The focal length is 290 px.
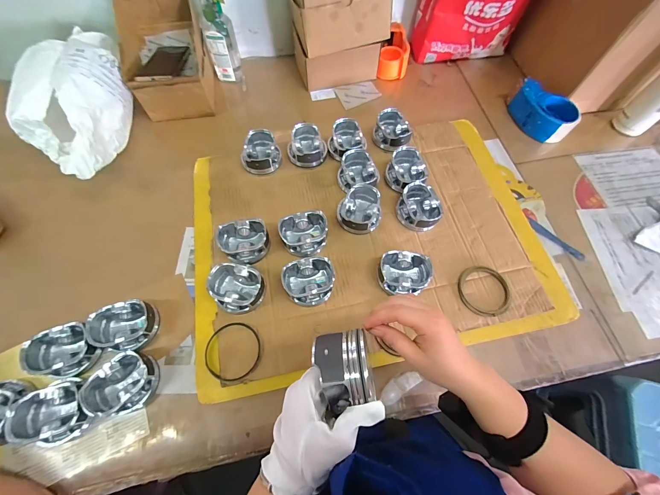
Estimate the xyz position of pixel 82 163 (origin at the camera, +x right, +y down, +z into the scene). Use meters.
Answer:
(-0.419, -0.143, 0.484)

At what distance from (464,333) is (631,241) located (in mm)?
397

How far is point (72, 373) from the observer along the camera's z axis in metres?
0.43

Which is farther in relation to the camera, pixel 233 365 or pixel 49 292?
pixel 49 292

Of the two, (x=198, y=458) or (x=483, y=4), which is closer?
(x=198, y=458)

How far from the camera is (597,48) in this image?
578mm

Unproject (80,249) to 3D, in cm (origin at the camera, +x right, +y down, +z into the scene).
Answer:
(-47.1, 0.4, 54.0)

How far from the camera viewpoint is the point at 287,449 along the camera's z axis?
0.813 ft

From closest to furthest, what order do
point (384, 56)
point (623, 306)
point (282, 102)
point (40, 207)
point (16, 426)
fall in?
point (16, 426) < point (623, 306) < point (40, 207) < point (384, 56) < point (282, 102)

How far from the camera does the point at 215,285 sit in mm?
491

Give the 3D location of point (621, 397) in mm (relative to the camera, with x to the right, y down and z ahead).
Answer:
(721, 373, 709)

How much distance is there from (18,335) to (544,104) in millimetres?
1113

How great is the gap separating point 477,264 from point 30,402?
737mm

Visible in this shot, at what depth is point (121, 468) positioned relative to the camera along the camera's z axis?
1.312ft

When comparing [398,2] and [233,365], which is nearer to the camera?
[233,365]

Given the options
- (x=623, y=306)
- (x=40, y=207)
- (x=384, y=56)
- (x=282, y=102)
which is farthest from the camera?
(x=282, y=102)

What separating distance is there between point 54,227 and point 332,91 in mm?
666

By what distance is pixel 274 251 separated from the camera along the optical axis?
1.762 feet

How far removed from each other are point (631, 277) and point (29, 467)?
3.320 ft

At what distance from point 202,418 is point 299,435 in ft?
0.86

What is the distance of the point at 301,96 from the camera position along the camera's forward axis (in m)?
0.87

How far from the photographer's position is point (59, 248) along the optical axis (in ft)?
1.76

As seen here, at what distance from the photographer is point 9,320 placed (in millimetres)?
489
